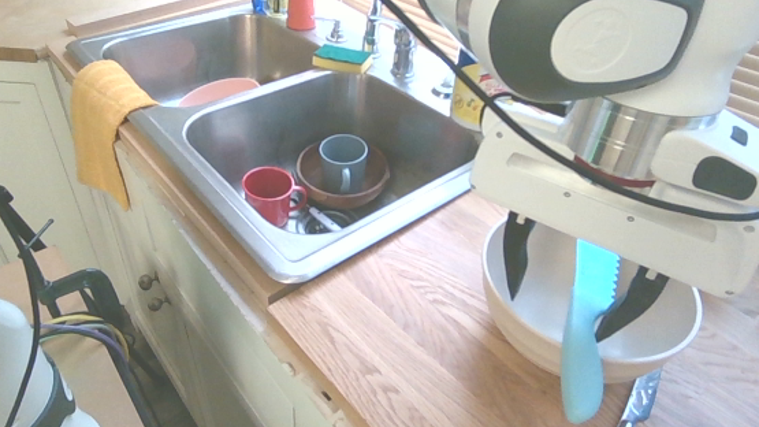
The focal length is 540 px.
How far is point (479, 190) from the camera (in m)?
0.444
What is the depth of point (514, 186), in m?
0.422
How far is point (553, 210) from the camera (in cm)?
40.9
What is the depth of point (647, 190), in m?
0.356
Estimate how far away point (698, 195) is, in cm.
33.3
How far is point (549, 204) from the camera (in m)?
0.409
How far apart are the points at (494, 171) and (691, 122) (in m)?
0.141
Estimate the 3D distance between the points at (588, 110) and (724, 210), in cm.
9.8
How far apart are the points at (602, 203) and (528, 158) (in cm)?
5.9
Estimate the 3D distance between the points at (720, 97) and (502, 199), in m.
0.162
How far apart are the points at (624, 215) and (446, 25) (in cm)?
18.3
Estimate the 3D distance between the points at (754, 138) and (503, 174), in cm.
15.5
